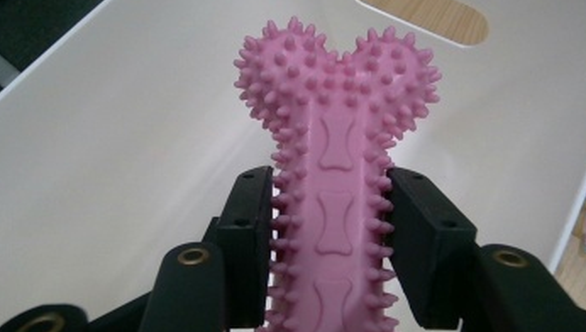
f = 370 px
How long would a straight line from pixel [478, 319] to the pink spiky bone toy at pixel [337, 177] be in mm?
40 mm.

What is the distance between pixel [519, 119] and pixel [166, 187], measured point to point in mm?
215 mm.

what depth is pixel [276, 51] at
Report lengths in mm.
96 mm.

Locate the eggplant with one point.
Not visible.

